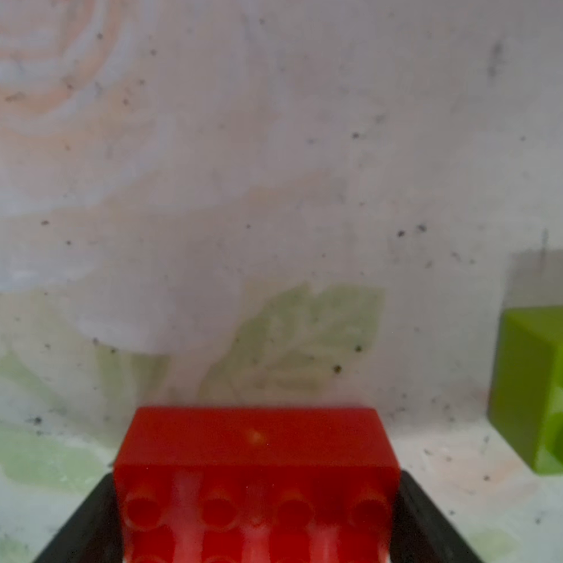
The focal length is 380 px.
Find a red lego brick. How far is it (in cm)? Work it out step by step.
Pixel: (250, 490)
Endpoints: (117, 496), (394, 497)
Size in the image = sqrt((394 - 117)^2 + (497 - 496)^2) = 277 px
Real size ≈ 6.0 cm
Depth = focal length * real size / size in the image = 380 * 6.0 / 277 = 8.2 cm
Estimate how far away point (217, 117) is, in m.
0.084
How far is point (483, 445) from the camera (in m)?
0.109
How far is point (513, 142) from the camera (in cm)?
8.6
